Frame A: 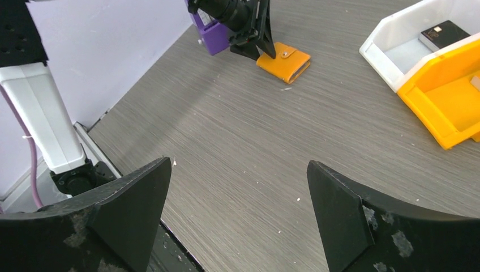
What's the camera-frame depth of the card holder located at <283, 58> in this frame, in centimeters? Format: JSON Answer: {"result_cm": 54.6}
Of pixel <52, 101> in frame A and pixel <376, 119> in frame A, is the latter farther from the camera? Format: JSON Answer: {"result": true}
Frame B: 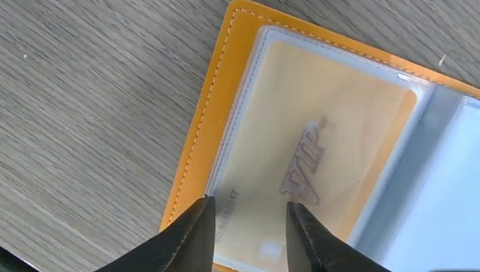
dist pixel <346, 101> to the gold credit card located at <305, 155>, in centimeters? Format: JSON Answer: {"result_cm": 2.4}
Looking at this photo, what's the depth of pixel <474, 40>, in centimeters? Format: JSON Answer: {"result_cm": 13.7}
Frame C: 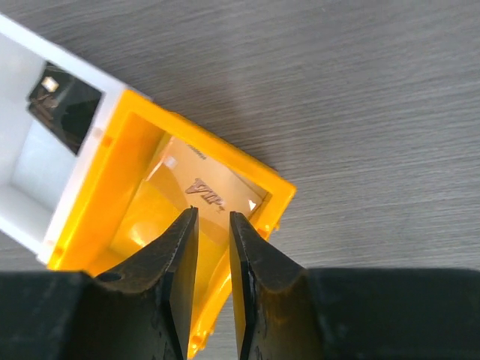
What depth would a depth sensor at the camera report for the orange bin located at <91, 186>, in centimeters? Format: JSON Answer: {"result_cm": 20.7}
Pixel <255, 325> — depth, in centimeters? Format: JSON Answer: {"result_cm": 6.7}
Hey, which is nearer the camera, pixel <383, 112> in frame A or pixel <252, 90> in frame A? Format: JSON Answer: {"result": "pixel <383, 112> in frame A"}
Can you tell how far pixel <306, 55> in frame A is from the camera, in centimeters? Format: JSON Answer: {"result_cm": 52.8}
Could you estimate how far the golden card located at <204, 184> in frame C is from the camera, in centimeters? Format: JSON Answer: {"result_cm": 25.7}
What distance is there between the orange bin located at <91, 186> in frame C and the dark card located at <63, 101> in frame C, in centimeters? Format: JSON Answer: {"result_cm": 10.2}
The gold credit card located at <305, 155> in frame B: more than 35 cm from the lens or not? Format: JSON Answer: {"result": false}
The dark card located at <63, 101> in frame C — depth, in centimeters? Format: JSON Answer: {"result_cm": 26.1}
